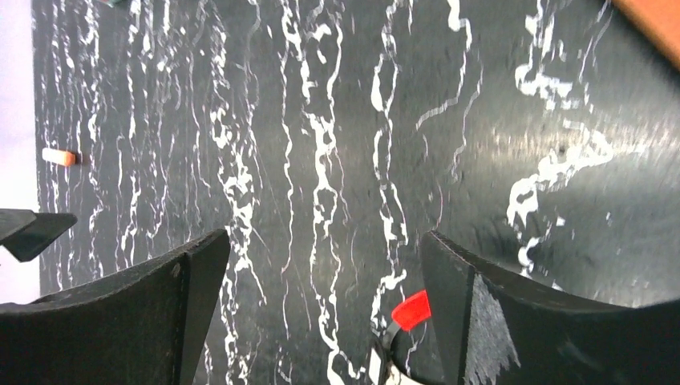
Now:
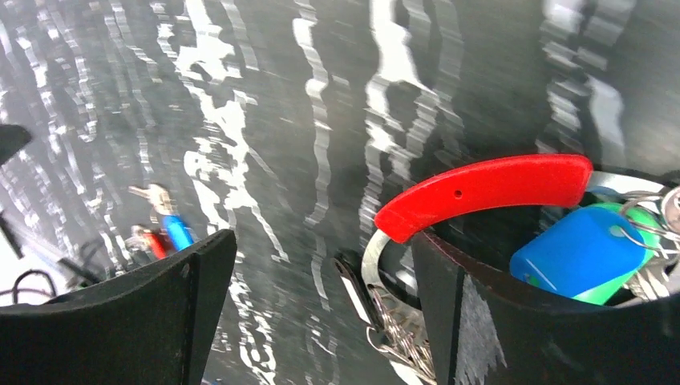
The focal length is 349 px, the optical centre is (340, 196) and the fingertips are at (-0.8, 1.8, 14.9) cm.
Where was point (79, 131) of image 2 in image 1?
[148, 231]
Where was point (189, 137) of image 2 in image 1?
[221, 226]
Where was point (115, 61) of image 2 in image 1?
[188, 186]
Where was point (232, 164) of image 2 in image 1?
[244, 240]
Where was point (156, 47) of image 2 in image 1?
[215, 178]
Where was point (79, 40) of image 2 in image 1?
[171, 176]
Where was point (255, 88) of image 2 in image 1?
[260, 196]
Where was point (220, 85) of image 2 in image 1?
[242, 196]
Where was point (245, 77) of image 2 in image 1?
[256, 191]
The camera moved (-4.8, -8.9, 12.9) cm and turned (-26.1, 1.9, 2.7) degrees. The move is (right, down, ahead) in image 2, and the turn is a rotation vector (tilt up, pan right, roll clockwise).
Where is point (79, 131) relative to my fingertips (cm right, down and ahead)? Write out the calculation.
Same point in image 1: (148, 231)
Lens distortion: small
With the camera's turn undone = (148, 231) rotated by (26.1, -1.9, -2.7) degrees = (119, 76)
Disparity in y = 76 − 131 = -55 px
Pixels from centre = 76 − 196 = -120 px
Depth = (focal length × move down − pixels from centre × move ahead) ÷ disparity = (349 × (-8.9) − (-120) × 12.9) ÷ (-55) = (-3106.1 − (-1548)) ÷ (-55) = -1558.1 ÷ (-55) = 28.3 cm
Right of the camera ≈ -21.4 cm
Down from the camera ≈ -5.3 cm
From the fingertips = (right, down, depth) − fingertips = (-21.4, -5.3, 28.3) − (-0.8, 1.8, 14.9) = (-20.6, -7.1, 13.4) cm
Would the fingertips close on that exact spot? no
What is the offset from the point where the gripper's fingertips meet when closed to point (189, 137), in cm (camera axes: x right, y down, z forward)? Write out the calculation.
Same point in image 1: (221, 226)
Lens distortion: small
With the camera's turn undone = (221, 226) rotated by (26.1, -1.9, -2.7) degrees = (197, 67)
Disparity in y = 67 − 137 = -70 px
Pixels from centre = 67 − 196 = -129 px
Depth = (focal length × move down − pixels from centre × move ahead) ÷ disparity = (349 × (-8.9) − (-129) × 12.9) ÷ (-70) = (-3106.1 − (-1664.1)) ÷ (-70) = -1442 ÷ (-70) = 20.6 cm
Right of the camera = (x − centre x) × depth ÷ focal length = (189 − 340) × 20.6 ÷ 349 = -8.9 cm
Down from the camera = (y − centre y) × depth ÷ focal length = (137 − 196) × 20.6 ÷ 349 = -3.5 cm
From the fingertips = (right, down, depth) − fingertips = (-8.9, -3.5, 20.6) − (-0.8, 1.8, 14.9) = (-8.1, -5.3, 5.7) cm
Would the fingertips close on that exact spot? no
